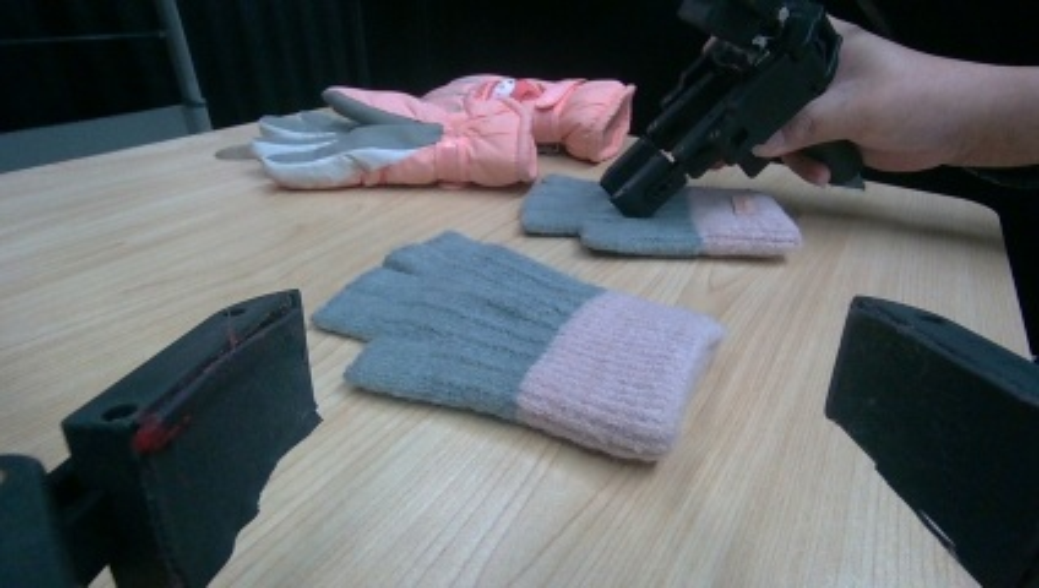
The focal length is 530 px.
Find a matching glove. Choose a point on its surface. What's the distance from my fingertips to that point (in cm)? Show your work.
Where the fingertips would meet: pixel (564, 329), depth ≈ 11.4 cm
Matching glove: pixel (711, 221), depth ≈ 30.3 cm
Forward = object depth - fingertip depth = 30.3 - 11.4 = 18.9 cm
Right of the fingertips ≈ 10.0 cm
Down from the fingertips ≈ -4.9 cm
Total distance = √(forward² + right² + down²) = √(18.9² + 10.0² + (-4.9)²) = 21.9 cm
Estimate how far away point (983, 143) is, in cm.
28.8
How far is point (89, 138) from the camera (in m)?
1.319
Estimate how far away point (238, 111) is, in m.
1.829
